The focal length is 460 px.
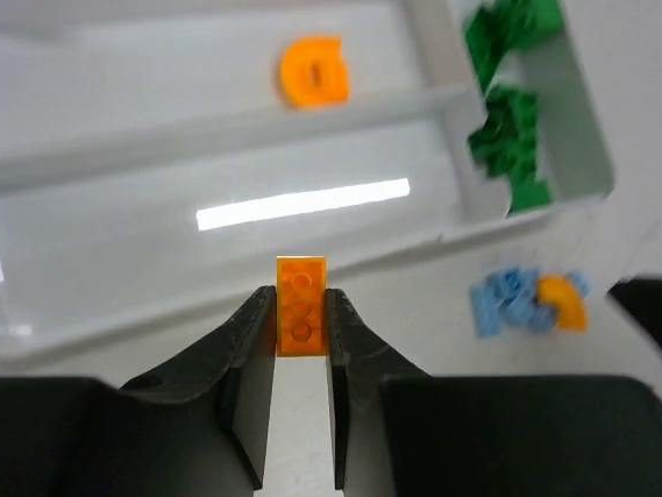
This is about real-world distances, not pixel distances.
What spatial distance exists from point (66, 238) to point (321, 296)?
5.64 inches

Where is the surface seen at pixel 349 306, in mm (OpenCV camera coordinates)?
(5, 16, 126)

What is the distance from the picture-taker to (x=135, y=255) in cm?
22.5

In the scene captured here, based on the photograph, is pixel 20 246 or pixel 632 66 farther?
pixel 632 66

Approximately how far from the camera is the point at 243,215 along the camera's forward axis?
245 millimetres

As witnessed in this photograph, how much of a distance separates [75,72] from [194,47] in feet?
0.21

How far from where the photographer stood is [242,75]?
0.26m

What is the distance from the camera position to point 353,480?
0.06 meters

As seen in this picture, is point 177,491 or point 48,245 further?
point 48,245

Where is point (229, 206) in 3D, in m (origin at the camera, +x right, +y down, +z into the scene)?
(-0.054, -0.022, 0.244)

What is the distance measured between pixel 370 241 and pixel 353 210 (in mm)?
21

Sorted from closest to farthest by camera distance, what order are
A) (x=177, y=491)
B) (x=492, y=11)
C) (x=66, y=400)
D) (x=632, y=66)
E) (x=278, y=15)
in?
(x=66, y=400) → (x=177, y=491) → (x=278, y=15) → (x=492, y=11) → (x=632, y=66)

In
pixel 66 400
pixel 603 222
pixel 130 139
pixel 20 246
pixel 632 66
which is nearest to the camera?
pixel 66 400

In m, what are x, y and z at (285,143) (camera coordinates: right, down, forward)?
(-0.026, -0.059, 0.258)

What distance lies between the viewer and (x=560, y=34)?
0.29 m

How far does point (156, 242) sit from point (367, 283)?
118 mm

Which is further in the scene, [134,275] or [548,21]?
[548,21]

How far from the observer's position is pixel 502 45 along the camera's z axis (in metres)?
0.30

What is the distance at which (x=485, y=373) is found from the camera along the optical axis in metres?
0.28

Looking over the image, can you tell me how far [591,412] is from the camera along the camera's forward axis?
32mm

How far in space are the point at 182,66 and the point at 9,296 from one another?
0.471 ft

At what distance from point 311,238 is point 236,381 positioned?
18.3 cm

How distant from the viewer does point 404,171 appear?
0.919 ft
